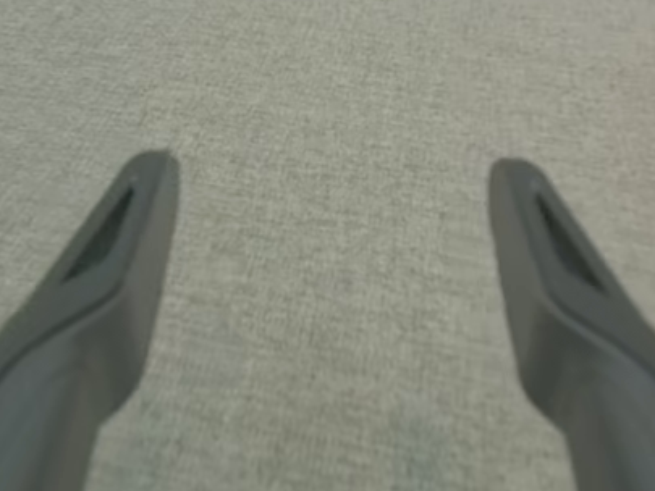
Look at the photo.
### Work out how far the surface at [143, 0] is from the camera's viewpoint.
0.246 m

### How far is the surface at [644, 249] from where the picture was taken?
0.173 m

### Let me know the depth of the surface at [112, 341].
0.083 m

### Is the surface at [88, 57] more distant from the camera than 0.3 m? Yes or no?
no

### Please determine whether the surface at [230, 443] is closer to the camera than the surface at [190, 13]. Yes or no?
yes

